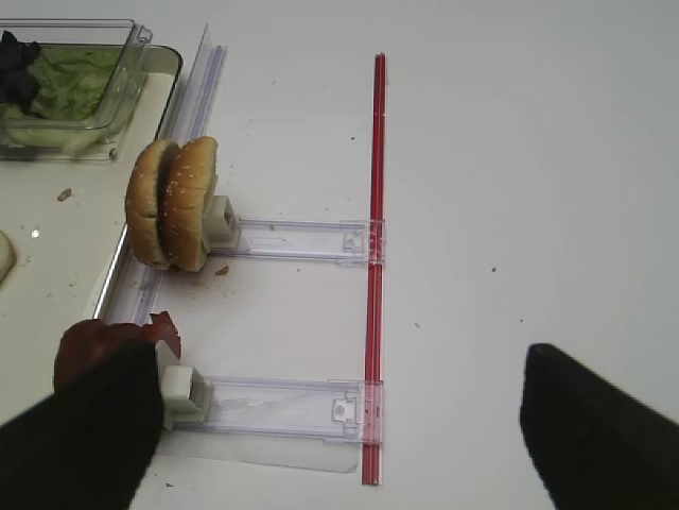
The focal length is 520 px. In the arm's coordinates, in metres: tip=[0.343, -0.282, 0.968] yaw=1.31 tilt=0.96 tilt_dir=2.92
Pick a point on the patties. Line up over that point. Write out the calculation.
Patties: pixel (97, 342)
Spot straight below the gripper: (360, 504)
Error right in the picture: about -0.144 m
Error up in the picture: about 0.073 m
Picture right, in the arm's axes = (cos(yaw), sin(yaw)) = (cos(1.31), sin(1.31)) = (0.258, 0.966)
Picture up, in the arm's axes = (-sin(yaw), cos(yaw)) = (-0.966, 0.258)
Move = error right * picture right + error up * picture up = -0.144 * (0.258, 0.966) + 0.073 * (-0.966, 0.258) = (-0.108, -0.120) m
Target = tip + move = (0.343, -0.282) + (-0.108, -0.120) = (0.235, -0.402) m
Length of the move = sqrt((-0.108)^2 + (-0.120)^2) = 0.161 m
Lined up before moving (within 0.02 m)? 0.161 >= 0.02, so no
